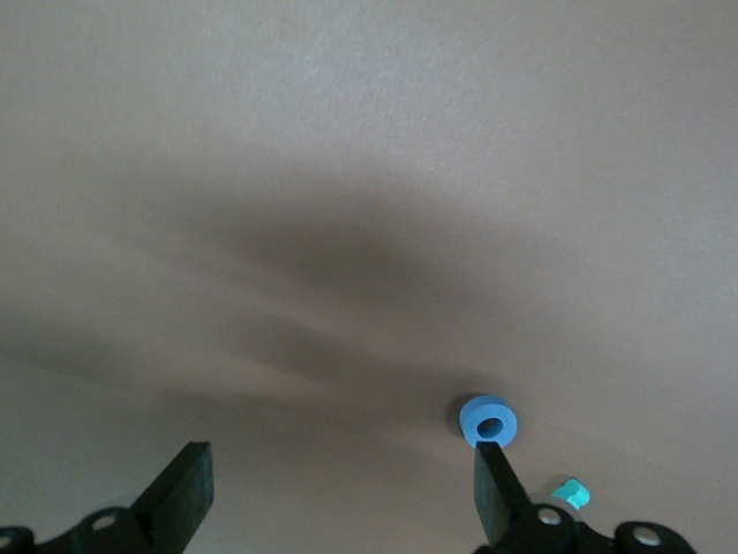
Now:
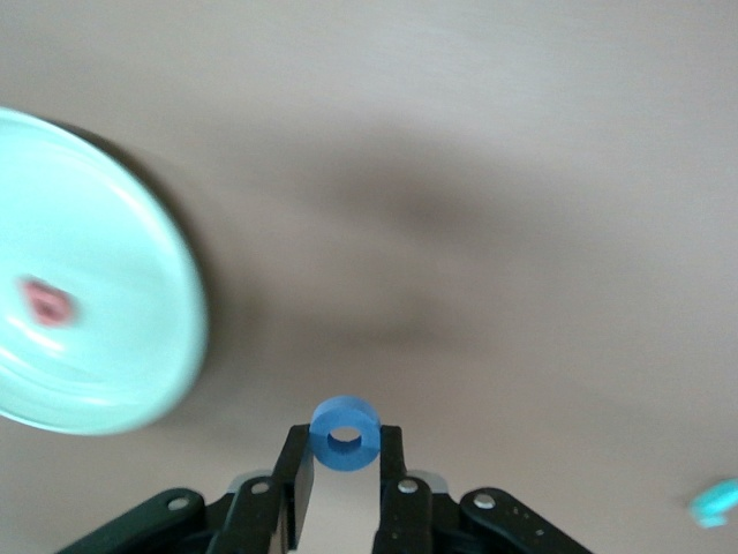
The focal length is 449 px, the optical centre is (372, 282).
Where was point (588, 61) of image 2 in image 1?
out of view
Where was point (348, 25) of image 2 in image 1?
out of view
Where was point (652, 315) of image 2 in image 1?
[457, 240]
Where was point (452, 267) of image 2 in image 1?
[171, 147]
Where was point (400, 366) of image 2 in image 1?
[107, 307]
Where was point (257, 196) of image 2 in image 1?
out of view
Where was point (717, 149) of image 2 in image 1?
out of view
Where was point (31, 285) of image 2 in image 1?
out of view
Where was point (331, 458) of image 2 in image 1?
moved
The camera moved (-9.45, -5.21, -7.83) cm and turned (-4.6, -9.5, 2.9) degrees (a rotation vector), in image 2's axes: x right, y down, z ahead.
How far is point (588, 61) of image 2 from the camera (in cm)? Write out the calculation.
In image 1: out of view, so can't triangulate
Depth by eye ≈ 20.7 cm
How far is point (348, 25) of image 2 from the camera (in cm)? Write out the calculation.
In image 1: out of view, so can't triangulate
Depth by eye ≈ 21.1 cm
